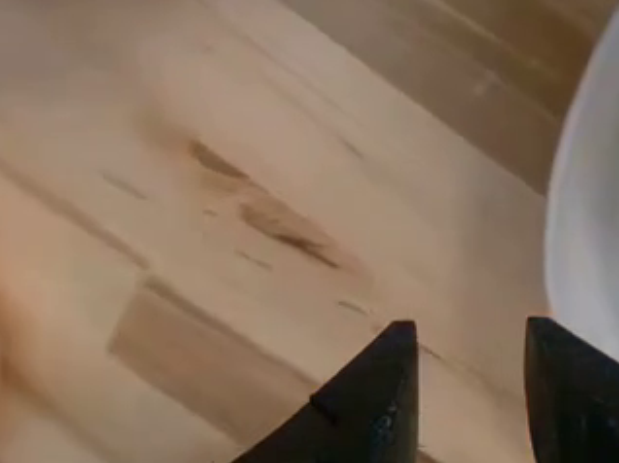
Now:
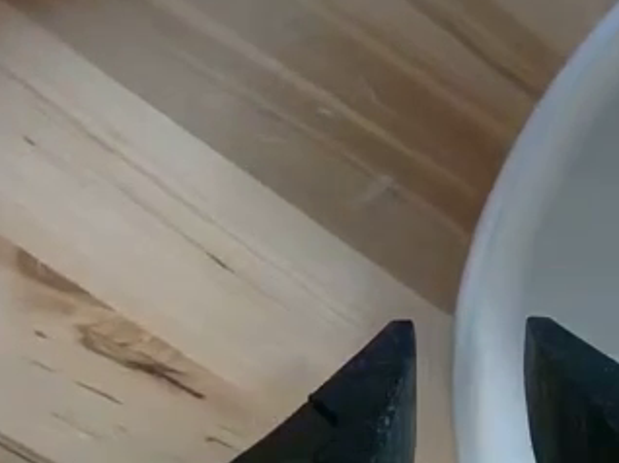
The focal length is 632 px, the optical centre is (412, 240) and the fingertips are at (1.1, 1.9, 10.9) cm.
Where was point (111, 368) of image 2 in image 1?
[265, 241]
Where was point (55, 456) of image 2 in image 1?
[219, 314]
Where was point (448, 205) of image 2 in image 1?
[542, 95]
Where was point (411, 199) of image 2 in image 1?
[511, 91]
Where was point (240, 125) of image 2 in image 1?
[373, 32]
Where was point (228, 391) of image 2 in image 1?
[355, 263]
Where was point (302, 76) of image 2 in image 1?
out of view
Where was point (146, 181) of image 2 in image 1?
[297, 82]
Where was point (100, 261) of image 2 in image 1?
[258, 150]
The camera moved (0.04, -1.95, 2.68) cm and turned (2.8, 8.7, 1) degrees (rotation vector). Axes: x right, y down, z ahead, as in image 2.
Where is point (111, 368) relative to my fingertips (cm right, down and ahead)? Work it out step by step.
Same point in image 1: (265, 241)
Lens distortion: small
Without the rotation = (265, 241) rotated by (-2.8, -8.7, -1) degrees = (159, 276)
Disparity in y = 276 − 368 = -92 px
Pixels from centre = 276 − 240 = 36 px
Depth = (focal length × move down − pixels from centre × move ahead) ÷ disparity = (632 × (-1.95) − 36 × 2.68) ÷ (-92) = (-1232.4 − 96.48) ÷ (-92) = -1328.88 ÷ (-92) = 14.4 cm
Right of the camera = (x − centre x) × depth ÷ focal length = (111 − 412) × 14.4 ÷ 632 = -6.9 cm
Down from the camera = (y − centre y) × depth ÷ focal length = (368 − 240) × 14.4 ÷ 632 = 2.9 cm
From the fingertips = (right, down, depth) − fingertips = (-6.9, 2.9, 14.4) − (1.1, 1.9, 10.9) = (-8.0, 1.0, 3.5) cm
If I closed now, would that point be between the fingertips? no
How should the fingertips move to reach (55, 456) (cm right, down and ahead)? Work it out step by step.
Same point in image 1: (219, 314)
Lens distortion: small
Without the rotation = (219, 314) rotated by (-2.8, -8.7, -1) degrees = (108, 356)
Disparity in y = 356 − 456 = -100 px
Pixels from centre = 356 − 240 = 116 px
Depth = (focal length × move down − pixels from centre × move ahead) ÷ disparity = (632 × (-1.95) − 116 × 2.68) ÷ (-100) = (-1232.4 − 310.88) ÷ (-100) = -1543.28 ÷ (-100) = 15.4 cm
Right of the camera = (x − centre x) × depth ÷ focal length = (55 − 412) × 15.4 ÷ 632 = -8.7 cm
Down from the camera = (y − centre y) × depth ÷ focal length = (456 − 240) × 15.4 ÷ 632 = 5.3 cm
From the fingertips = (right, down, depth) − fingertips = (-8.7, 5.3, 15.4) − (1.1, 1.9, 10.9) = (-9.8, 3.4, 4.5) cm
If I closed now, would that point be between the fingertips? no
